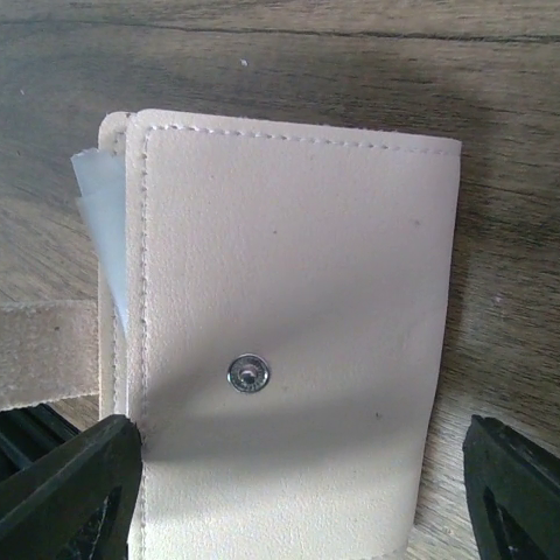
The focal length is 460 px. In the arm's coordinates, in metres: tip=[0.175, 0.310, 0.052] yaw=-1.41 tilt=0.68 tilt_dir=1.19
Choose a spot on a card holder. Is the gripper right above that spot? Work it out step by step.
Card holder: pixel (288, 245)
Going straight down, the gripper lands at: (316, 435)
Gap right in the image ≈ -0.003 m
Gap up in the image ≈ 0.041 m
Image right, in the arm's axes = (cos(yaw), sin(yaw)) = (cos(-1.41), sin(-1.41)) = (0.160, -0.987)
Image up, in the arm's axes = (-sin(yaw), cos(yaw)) = (0.987, 0.160)
Move = gap right · image right + gap up · image up = -0.003 · (0.160, -0.987) + 0.041 · (0.987, 0.160) = (0.040, 0.010) m
Goal = tip + move = (0.175, 0.310) + (0.040, 0.010) = (0.215, 0.320) m
Distance to move = √(0.040² + 0.010²) = 0.041 m
Lined up (within 0.02 m)? 0.041 ≥ 0.02, so no
